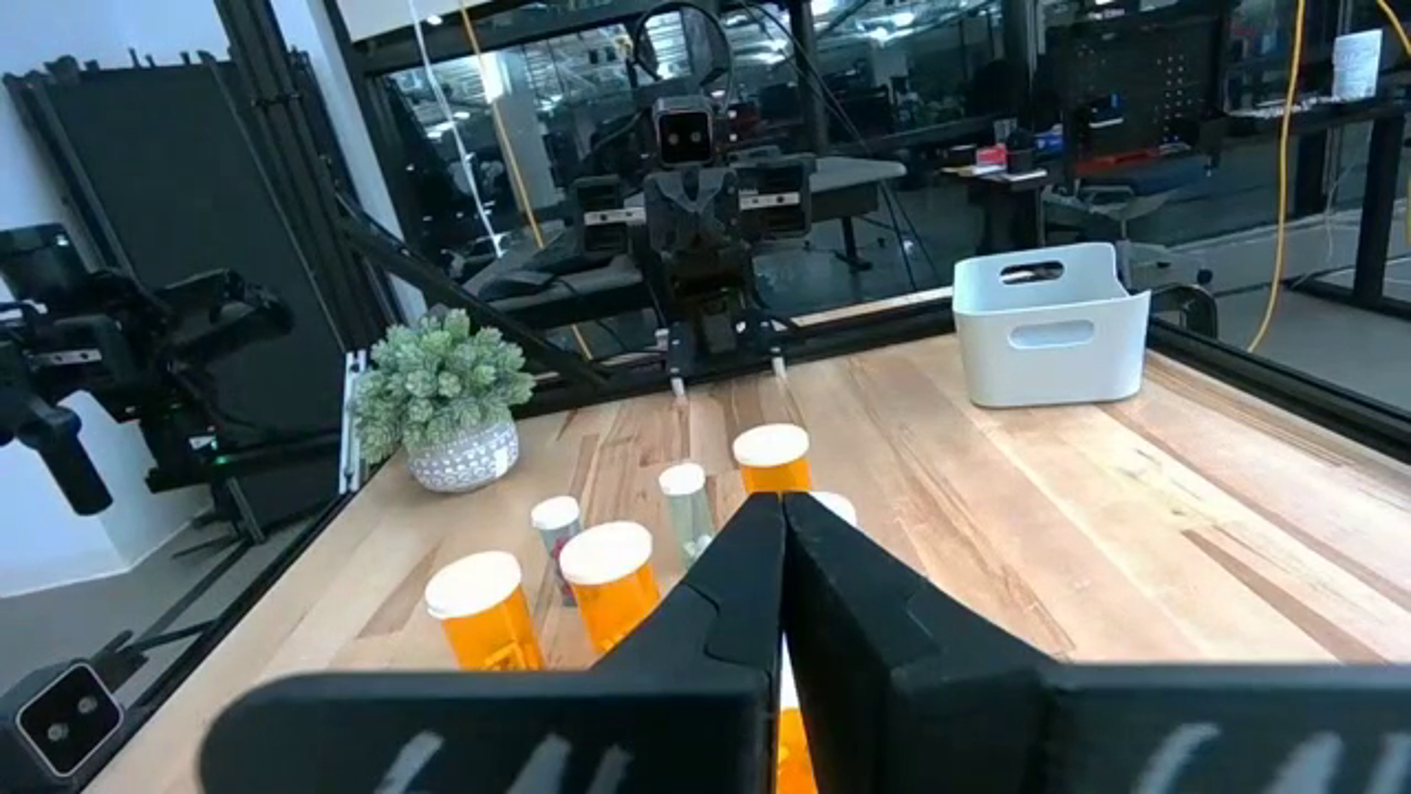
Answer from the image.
- distance camera to the white cap at (605,552) (inches): 13.9
- the white cap at (605,552) physical width (inches): 1.8
- the white bin at (1050,331)–the white cap at (605,552) distance (inches): 14.5
